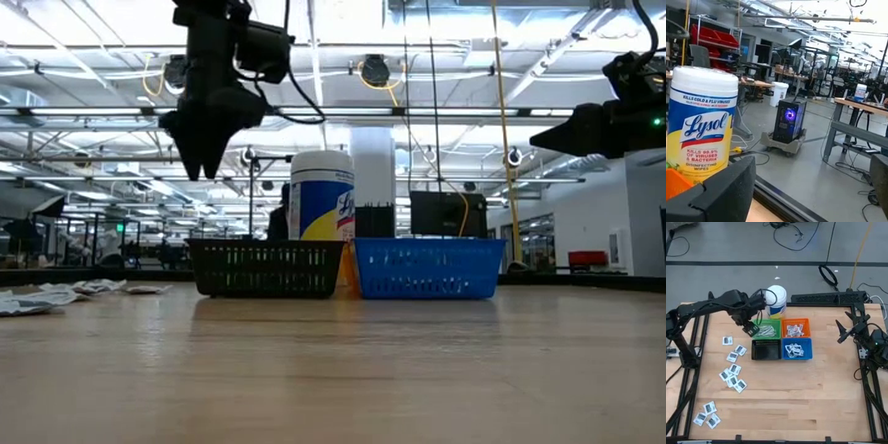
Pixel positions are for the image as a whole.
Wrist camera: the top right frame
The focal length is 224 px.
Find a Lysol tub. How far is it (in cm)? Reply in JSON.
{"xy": [703, 120], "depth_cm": 33.8}
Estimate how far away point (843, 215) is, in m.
1.833
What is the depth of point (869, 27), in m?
4.567
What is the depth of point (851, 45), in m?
4.845
